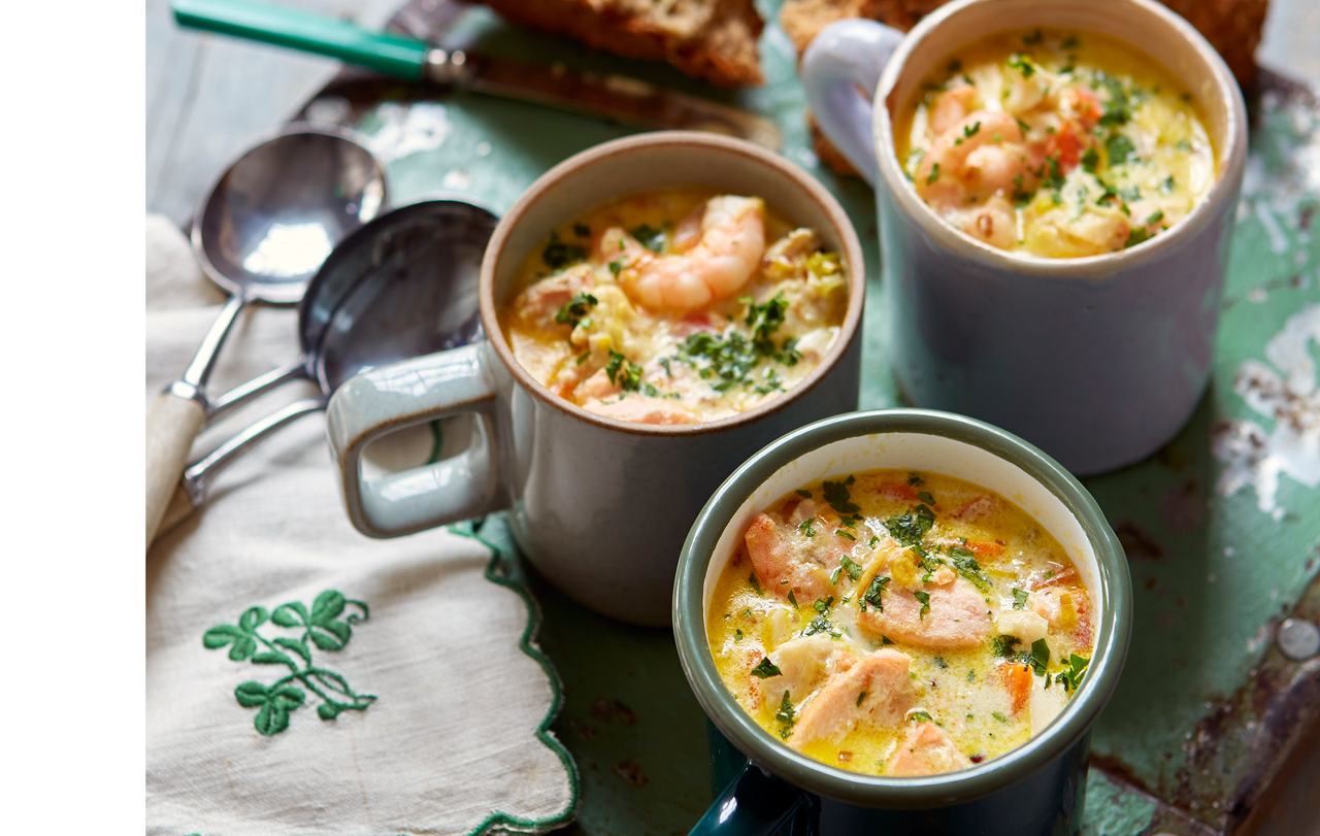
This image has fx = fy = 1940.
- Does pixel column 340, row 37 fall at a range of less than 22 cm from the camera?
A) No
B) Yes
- A
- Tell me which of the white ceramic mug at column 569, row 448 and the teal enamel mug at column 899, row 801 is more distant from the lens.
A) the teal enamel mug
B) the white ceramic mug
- B
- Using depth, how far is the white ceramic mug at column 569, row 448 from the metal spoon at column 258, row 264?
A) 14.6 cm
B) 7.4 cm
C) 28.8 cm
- A
